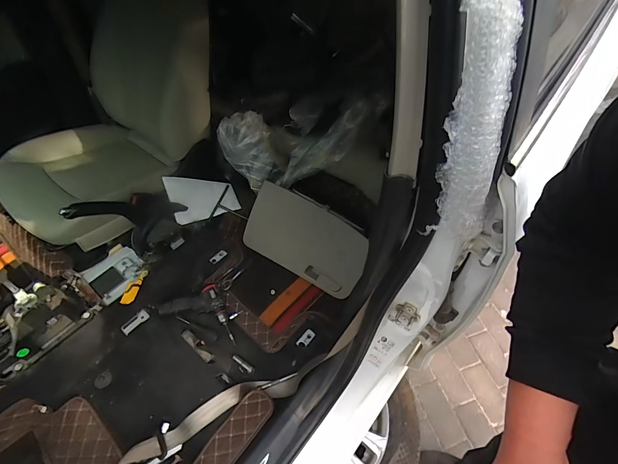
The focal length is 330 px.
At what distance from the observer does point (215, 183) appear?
3.969 ft

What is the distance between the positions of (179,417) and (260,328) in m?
0.325

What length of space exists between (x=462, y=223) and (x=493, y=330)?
3.754 feet

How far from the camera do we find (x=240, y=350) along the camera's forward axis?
1.020 meters

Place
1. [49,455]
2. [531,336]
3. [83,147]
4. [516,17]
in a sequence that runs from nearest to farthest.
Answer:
1. [516,17]
2. [531,336]
3. [49,455]
4. [83,147]

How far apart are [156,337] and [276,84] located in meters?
0.888

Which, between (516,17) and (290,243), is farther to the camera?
(290,243)

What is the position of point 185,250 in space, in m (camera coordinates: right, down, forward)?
(-0.416, 0.062, 1.106)

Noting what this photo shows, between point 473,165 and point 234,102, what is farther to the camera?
point 234,102

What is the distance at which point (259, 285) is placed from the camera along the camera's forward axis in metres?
1.115

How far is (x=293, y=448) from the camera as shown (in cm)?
75.6

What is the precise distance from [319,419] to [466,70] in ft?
2.505

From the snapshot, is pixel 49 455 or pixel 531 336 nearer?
pixel 531 336

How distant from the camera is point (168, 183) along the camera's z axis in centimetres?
110.5

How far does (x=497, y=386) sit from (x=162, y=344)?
3.920 feet

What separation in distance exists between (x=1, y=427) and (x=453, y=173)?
1202mm

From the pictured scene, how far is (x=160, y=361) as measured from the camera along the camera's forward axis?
0.942 metres

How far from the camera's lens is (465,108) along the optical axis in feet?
1.087

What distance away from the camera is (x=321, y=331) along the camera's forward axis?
102.3 centimetres

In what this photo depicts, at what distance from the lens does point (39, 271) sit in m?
1.130

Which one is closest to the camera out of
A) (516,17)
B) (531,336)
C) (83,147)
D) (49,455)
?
(516,17)

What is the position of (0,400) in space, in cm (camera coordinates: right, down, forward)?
(-77.9, 42.5, 83.0)

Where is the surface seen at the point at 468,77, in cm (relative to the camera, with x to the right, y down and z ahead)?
(15.4, -14.9, 31.8)
